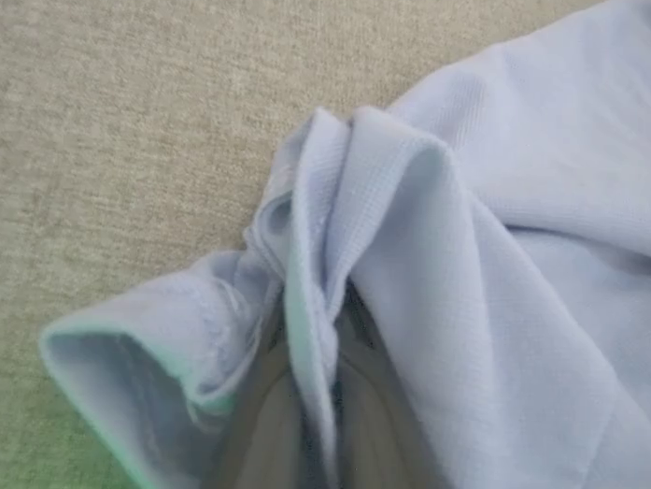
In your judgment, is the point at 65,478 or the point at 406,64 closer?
the point at 65,478

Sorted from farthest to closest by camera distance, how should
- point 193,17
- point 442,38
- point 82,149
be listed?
point 442,38
point 193,17
point 82,149

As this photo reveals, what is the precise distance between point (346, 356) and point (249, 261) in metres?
0.03

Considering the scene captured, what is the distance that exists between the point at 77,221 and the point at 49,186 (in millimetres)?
10

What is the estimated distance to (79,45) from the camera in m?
0.11

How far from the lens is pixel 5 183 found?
0.09 m

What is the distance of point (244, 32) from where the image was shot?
127 mm

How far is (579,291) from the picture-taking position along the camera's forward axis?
0.14 m

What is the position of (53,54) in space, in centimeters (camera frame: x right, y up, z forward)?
(-6.6, 4.6, 10.6)

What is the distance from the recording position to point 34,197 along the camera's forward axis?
9.3 cm

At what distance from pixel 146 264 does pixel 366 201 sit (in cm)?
4.9

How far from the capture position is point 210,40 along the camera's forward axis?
0.12 meters

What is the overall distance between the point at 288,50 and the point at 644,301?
0.13 m

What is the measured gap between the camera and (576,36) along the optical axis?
17.9 centimetres

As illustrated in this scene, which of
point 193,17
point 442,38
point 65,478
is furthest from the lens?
point 442,38

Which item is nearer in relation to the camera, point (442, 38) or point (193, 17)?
point (193, 17)

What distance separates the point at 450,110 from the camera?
0.449 ft

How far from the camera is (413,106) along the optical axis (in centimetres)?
13.2

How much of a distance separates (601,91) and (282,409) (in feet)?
0.57

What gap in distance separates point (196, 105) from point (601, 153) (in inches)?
5.33

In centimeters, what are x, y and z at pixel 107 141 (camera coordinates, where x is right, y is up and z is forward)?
(-5.0, 2.4, 10.3)

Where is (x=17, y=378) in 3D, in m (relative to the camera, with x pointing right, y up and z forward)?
(-0.058, -0.025, 0.081)
